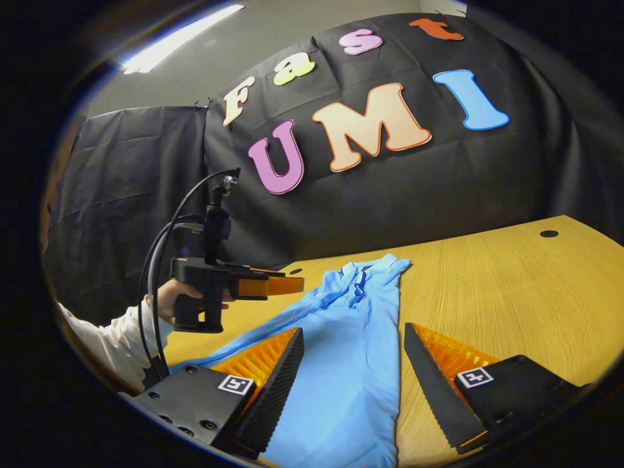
(1) How far does pixel column 254, row 203 lie from the point of view of this shot? A rough figure will do.
Solution: 93 cm
(2) I want to know how far pixel column 498, row 338 is from the camera. A rough figure will do.
Solution: 14 cm
(3) Using depth, how far is pixel column 222, row 114 from pixel column 339, row 221? A rough figure will do.
Solution: 99 cm
(4) Determine whether pixel column 320, row 335 is positioned farther from the camera than pixel column 271, row 344. Yes or no?
Solution: Yes
